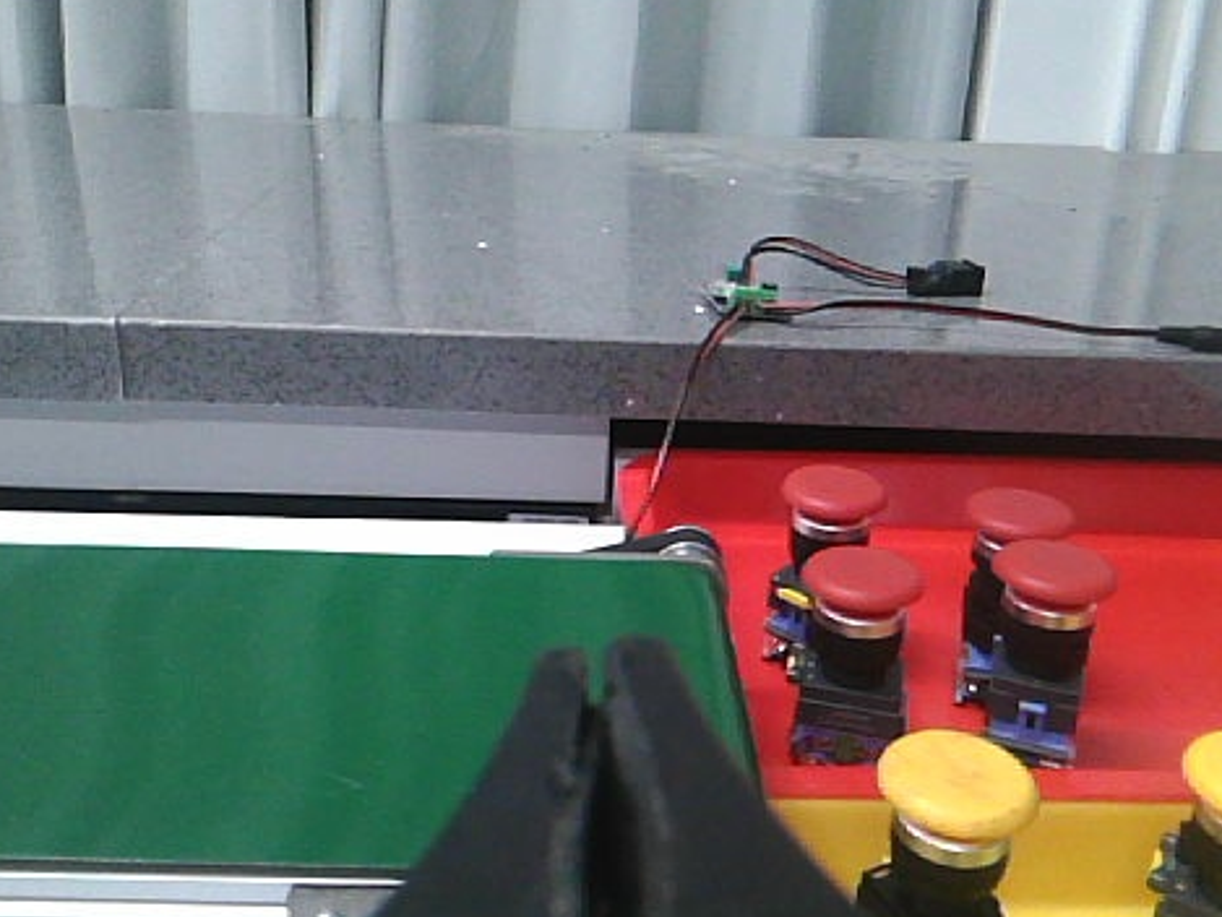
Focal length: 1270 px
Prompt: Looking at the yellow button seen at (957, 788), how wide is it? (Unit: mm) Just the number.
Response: 37

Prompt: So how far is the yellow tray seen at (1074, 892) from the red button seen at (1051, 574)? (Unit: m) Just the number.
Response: 0.095

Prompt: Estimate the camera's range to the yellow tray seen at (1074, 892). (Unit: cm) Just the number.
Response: 38.2

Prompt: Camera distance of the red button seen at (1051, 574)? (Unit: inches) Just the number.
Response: 16.3

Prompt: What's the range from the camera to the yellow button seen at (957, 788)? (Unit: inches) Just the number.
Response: 12.3

